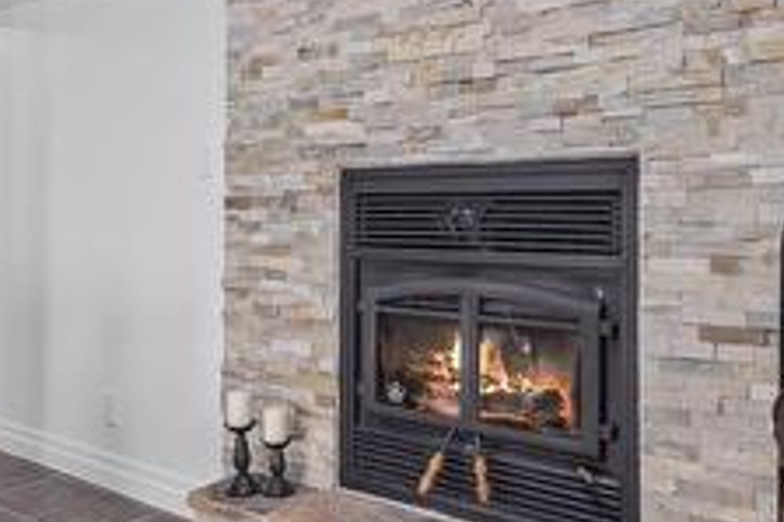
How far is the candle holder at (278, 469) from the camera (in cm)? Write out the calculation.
Edge pixels: (268, 435), (272, 498)
Real size: about 19.7 cm
Apparent size = sqrt((272 - 268)^2 + (498 - 435)^2) = 63 px
Focal length: about 810 px
Depth = focal length * real size / apparent size = 810 * 19.7 / 63 = 253.3 cm
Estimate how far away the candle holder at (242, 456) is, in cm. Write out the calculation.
Edge pixels: (242, 425), (241, 498)
Real size: about 22.9 cm
Apparent size = sqrt((242 - 241)^2 + (498 - 425)^2) = 73 px
Depth = focal length * real size / apparent size = 810 * 22.9 / 73 = 254.1 cm
